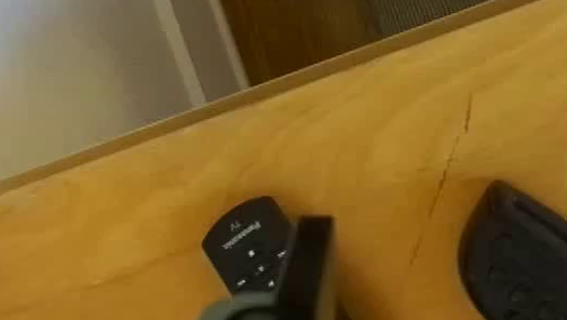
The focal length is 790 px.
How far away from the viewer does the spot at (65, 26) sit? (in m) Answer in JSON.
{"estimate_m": 0.770}

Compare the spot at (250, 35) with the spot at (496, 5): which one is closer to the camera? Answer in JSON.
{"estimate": "spot at (496, 5)"}

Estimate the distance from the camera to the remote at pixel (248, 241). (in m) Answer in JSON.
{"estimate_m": 0.441}

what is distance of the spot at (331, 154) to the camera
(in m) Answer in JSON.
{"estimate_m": 0.447}

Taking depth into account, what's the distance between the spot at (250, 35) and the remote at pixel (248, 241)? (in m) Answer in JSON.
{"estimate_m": 0.767}

